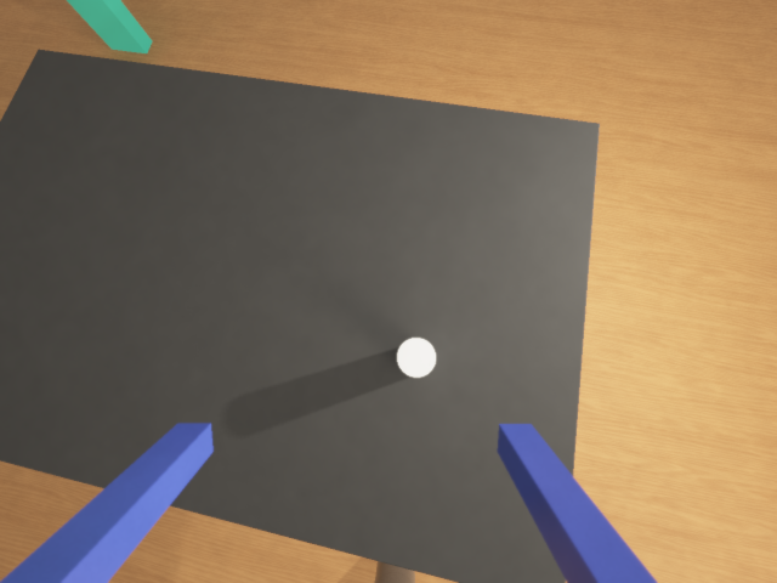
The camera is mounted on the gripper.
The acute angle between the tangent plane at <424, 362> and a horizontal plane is 0 degrees.
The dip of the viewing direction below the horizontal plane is 77 degrees.
